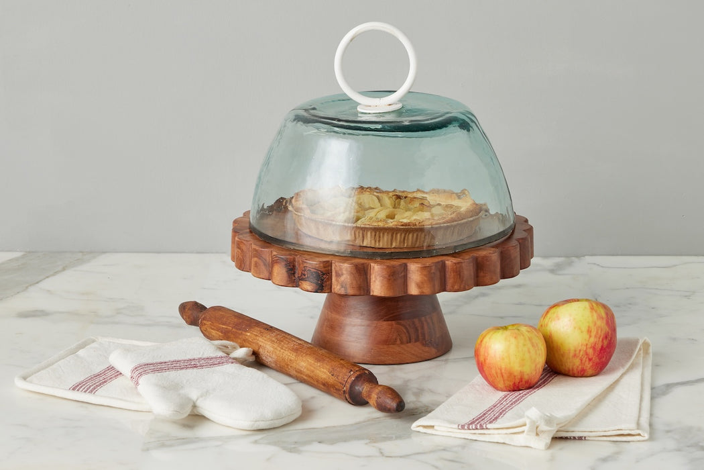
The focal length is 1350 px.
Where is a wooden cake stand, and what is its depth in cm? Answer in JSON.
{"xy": [383, 292], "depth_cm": 141.4}
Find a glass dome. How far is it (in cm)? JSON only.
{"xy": [381, 180], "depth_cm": 148.1}
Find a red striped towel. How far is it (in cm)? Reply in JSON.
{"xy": [555, 406], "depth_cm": 136.8}
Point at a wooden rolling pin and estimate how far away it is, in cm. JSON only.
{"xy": [293, 356], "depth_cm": 147.5}
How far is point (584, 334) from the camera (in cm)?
142.8
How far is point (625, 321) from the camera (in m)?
1.701
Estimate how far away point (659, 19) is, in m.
1.951
